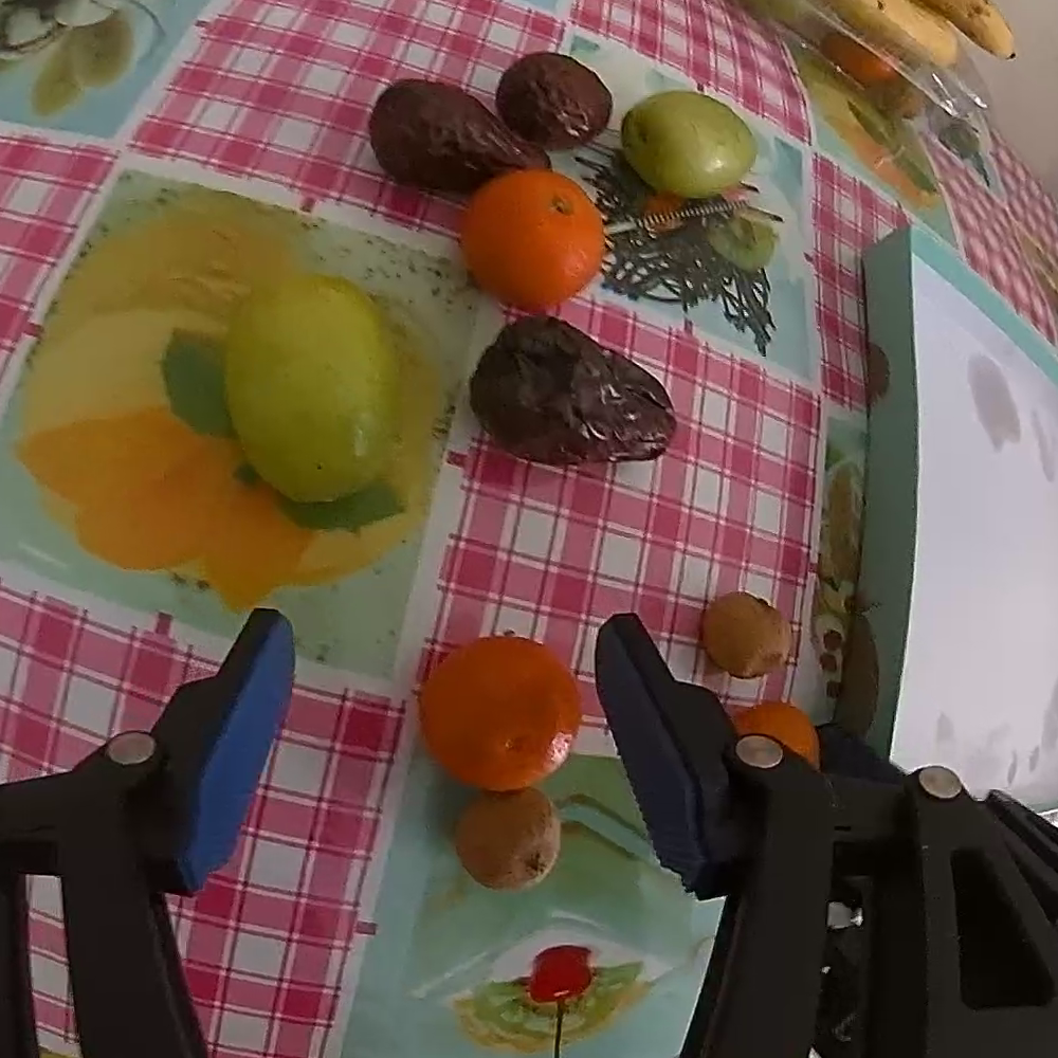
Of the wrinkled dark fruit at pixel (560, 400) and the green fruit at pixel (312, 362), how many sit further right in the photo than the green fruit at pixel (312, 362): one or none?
one
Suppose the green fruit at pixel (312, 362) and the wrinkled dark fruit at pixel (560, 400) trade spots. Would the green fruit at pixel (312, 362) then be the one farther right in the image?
yes
